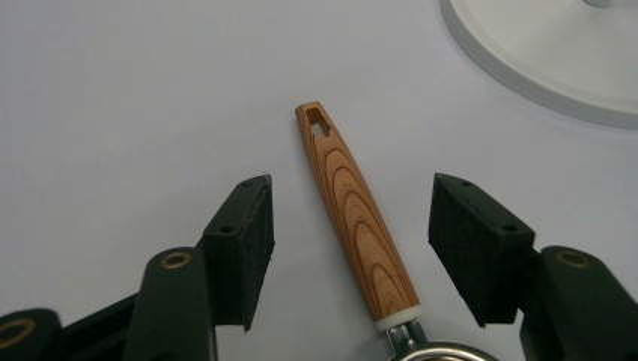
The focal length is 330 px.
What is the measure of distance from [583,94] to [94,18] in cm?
32.6

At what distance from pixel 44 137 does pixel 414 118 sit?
21.2 cm

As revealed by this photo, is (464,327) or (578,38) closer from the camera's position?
(464,327)

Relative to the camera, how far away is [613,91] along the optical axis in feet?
0.66

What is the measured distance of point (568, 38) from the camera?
0.22 metres

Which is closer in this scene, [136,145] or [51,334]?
[51,334]

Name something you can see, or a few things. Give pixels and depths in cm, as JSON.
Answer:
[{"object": "handle", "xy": [354, 218], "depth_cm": 14.5}]

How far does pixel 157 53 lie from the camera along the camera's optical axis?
0.21 metres

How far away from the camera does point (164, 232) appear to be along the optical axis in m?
0.16

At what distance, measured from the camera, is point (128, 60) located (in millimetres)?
211

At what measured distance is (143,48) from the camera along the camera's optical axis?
0.710 ft

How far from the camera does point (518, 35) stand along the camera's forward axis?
223 mm

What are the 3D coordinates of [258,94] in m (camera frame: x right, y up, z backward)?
(-0.037, 0.053, -0.198)

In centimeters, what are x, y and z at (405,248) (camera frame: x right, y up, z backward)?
(4.1, -3.3, -15.6)

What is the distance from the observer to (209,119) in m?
0.19

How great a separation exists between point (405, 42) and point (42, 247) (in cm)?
23.7

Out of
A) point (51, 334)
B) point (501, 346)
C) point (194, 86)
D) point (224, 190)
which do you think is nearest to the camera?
point (51, 334)

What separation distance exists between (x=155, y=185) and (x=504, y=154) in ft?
0.62
